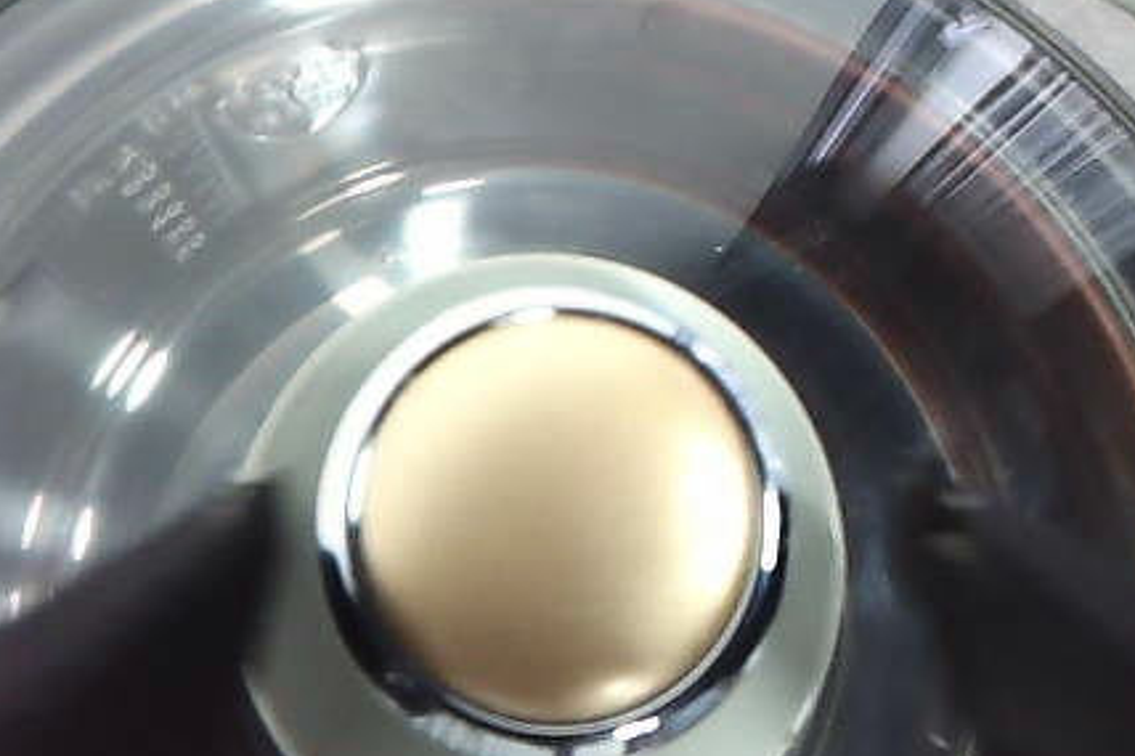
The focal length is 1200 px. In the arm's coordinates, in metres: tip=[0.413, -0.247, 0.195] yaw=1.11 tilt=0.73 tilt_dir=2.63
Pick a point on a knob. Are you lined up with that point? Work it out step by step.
Knob: at (552, 515)
Where the gripper would land if it went straight down: (591, 507)
Gap right in the picture ≈ -0.004 m
Gap up in the picture ≈ -0.002 m
Picture right, in the arm's axes = (cos(yaw), sin(yaw)) = (cos(1.11), sin(1.11)) = (0.445, 0.896)
Picture up, in the arm's axes = (-sin(yaw), cos(yaw)) = (-0.896, 0.445)
Move = gap right × picture right + gap up × picture up = -0.004 × (0.445, 0.896) + (-0.002) × (-0.896, 0.445) = (0.000, -0.004) m
New position = tip + move = (0.413, -0.247) + (0.000, -0.004) = (0.413, -0.251) m
Length of the move = √(0.000² + (-0.004)²) = 0.004 m
Lined up (within 0.02 m)? 0.004 < 0.02, so yes
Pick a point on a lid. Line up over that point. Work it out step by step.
Lid: at (518, 104)
Where the gripper would land if it went straight down: (591, 507)
Gap right in the picture ≈ -0.010 m
Gap up in the picture ≈ 0.083 m
Picture right, in the arm's axes = (cos(yaw), sin(yaw)) = (cos(1.11), sin(1.11)) = (0.445, 0.896)
Picture up, in the arm's axes = (-sin(yaw), cos(yaw)) = (-0.896, 0.445)
Move = gap right × picture right + gap up × picture up = -0.010 × (0.445, 0.896) + 0.083 × (-0.896, 0.445) = (-0.079, 0.028) m
New position = tip + move = (0.413, -0.247) + (-0.079, 0.028) = (0.334, -0.219) m
Length of the move = √((-0.079)² + 0.028²) = 0.084 m
Lined up before the move (within 0.02 m)? 0.084 ≥ 0.02, so no
